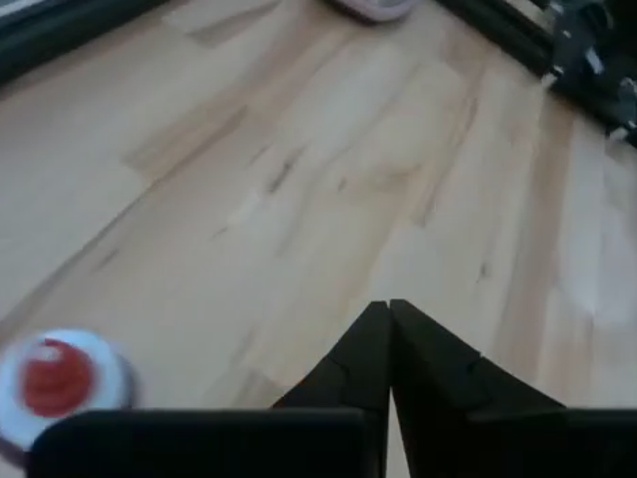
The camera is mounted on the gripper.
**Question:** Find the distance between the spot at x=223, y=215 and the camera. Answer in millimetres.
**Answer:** 257

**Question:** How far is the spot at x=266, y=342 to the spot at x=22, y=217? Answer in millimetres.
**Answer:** 130

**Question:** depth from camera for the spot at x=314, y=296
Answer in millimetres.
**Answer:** 251

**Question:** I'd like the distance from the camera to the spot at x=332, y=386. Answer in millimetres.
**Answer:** 64

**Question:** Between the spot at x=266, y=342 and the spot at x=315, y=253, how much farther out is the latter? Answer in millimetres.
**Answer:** 38

